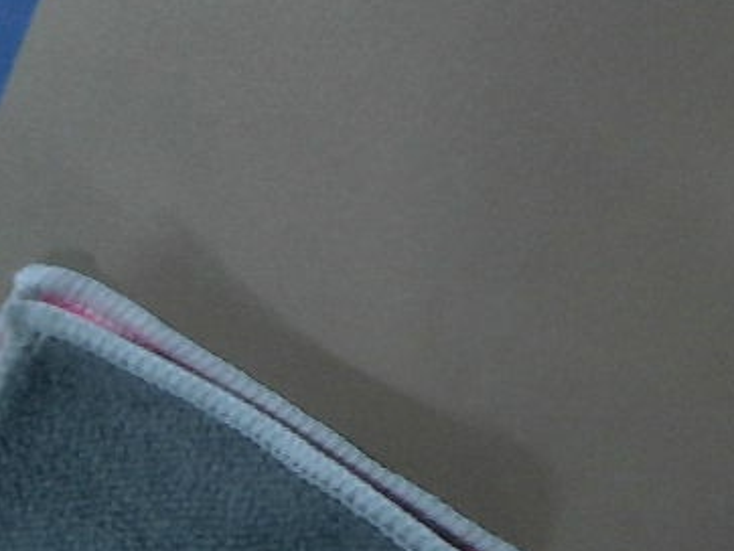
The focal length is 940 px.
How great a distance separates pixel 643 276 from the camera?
169 millimetres

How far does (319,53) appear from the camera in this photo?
0.17m

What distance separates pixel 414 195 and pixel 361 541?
0.07 m

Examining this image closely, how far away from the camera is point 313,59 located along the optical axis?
0.559ft

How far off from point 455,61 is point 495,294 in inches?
1.68

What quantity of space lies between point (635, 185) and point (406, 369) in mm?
52

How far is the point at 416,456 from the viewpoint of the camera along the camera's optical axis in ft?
0.60

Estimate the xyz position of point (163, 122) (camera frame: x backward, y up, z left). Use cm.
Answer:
(-17.7, 3.0, 3.9)

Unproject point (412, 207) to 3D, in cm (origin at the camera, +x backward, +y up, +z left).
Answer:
(-17.3, 1.3, -0.8)

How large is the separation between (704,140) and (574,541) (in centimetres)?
7.5

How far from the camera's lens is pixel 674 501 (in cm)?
17.6

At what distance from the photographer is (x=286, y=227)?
0.18 m

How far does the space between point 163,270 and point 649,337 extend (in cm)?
9.1

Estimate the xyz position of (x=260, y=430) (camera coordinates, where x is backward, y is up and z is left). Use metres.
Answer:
(-0.178, -0.029, 0.020)

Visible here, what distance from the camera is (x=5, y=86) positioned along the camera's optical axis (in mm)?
181

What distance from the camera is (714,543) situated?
0.18 m

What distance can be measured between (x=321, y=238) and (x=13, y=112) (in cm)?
6.8

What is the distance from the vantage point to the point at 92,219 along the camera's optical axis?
0.602 feet
